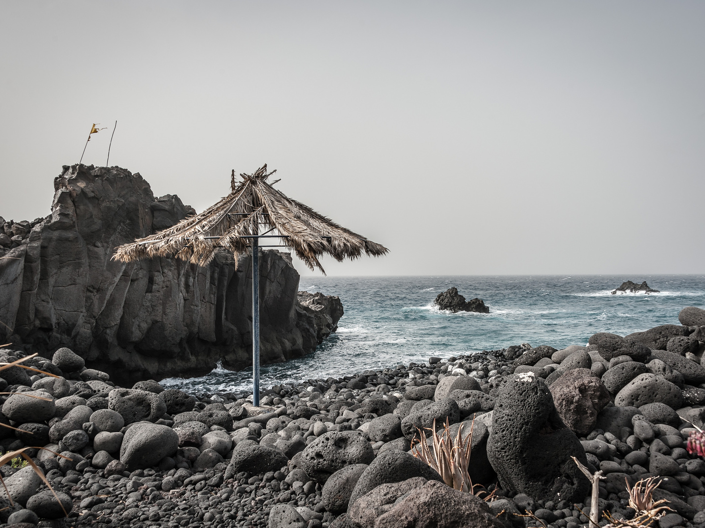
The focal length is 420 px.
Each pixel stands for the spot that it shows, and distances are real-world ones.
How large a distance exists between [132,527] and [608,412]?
204 inches

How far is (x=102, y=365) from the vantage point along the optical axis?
13236mm

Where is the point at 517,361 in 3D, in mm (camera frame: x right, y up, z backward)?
(4223, -2507, -10526)

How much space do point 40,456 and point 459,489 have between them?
4.65 m

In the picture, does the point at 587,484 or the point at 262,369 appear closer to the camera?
the point at 587,484

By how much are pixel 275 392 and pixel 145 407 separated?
17.9 feet

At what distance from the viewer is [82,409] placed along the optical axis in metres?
5.46

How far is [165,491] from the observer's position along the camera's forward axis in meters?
4.28

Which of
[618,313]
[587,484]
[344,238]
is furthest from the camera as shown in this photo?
[618,313]

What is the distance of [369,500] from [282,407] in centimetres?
546

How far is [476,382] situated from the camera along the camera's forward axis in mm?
7234

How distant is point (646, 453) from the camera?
441 centimetres

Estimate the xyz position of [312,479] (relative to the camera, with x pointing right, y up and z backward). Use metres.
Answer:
(-0.39, -2.16, -4.18)

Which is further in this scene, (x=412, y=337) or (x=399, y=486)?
(x=412, y=337)

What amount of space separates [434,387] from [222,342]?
36.6 feet

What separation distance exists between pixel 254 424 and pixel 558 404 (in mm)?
4384

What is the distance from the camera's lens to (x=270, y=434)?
5859 mm

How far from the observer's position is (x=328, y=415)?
7.75 metres

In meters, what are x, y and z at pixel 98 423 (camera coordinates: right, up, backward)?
(-3.14, -1.98, -5.27)

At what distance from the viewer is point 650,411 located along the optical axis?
16.9 feet

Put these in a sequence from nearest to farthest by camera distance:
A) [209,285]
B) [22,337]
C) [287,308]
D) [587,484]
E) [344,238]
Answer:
1. [587,484]
2. [344,238]
3. [22,337]
4. [209,285]
5. [287,308]

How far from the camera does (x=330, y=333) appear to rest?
79.2ft

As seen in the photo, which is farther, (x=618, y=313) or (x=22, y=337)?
(x=618, y=313)
